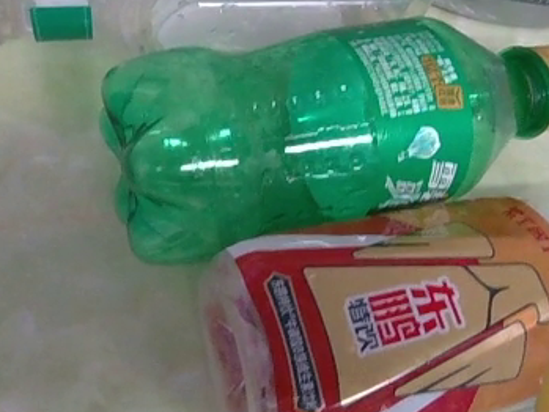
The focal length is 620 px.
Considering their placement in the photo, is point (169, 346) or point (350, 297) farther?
point (169, 346)

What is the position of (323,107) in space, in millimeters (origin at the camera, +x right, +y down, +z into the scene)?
(13, -26, 165)

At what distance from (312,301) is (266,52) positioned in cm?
7.2

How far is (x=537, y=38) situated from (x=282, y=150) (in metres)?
0.170

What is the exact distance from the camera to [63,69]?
21.4 centimetres

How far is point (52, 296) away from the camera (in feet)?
0.616

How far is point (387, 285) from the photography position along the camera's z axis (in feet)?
0.505

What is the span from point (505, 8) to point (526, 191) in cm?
7.8

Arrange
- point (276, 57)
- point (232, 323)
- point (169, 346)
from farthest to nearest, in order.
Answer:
point (169, 346) → point (276, 57) → point (232, 323)

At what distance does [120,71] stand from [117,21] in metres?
0.031

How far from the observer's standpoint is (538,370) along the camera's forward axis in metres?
0.163

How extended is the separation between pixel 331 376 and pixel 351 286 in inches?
0.85

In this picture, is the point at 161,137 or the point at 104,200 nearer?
the point at 161,137

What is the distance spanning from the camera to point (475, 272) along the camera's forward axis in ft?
0.530

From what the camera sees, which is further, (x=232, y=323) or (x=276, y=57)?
(x=276, y=57)

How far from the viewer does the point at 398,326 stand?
15.1cm

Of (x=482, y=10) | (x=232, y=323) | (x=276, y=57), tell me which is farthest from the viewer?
(x=482, y=10)

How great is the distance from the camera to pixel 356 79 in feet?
0.553

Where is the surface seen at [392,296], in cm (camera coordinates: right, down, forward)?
(2.8, 2.1, 15.3)

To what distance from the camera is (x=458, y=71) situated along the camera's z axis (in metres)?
0.178

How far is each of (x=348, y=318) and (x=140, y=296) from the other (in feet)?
0.247

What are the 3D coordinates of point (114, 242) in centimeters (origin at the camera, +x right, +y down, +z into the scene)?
(-5.2, 1.2, 19.8)

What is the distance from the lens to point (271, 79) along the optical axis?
16.6 cm
